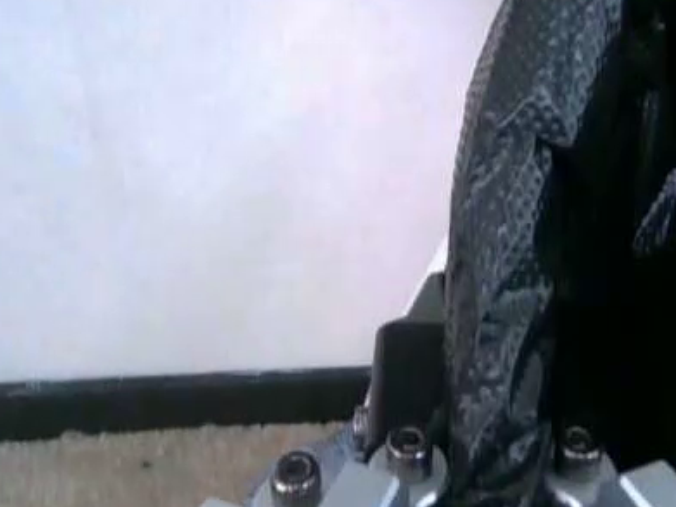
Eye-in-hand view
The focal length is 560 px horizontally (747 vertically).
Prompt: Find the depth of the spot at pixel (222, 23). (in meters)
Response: 0.391 meters

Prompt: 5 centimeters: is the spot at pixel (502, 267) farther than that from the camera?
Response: Yes

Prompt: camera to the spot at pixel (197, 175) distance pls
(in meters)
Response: 0.441 meters

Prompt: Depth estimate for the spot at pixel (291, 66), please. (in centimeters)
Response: 40.7 centimeters

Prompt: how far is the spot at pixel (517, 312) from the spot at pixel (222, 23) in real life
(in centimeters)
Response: 33.8 centimeters

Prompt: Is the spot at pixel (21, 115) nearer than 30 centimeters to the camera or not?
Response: No

